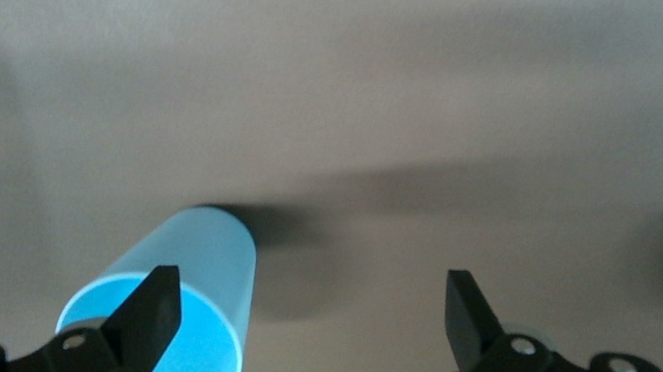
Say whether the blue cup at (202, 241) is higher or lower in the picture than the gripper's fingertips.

higher

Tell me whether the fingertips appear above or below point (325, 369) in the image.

above

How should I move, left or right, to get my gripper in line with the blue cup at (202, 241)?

left

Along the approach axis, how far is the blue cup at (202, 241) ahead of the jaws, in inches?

2.0

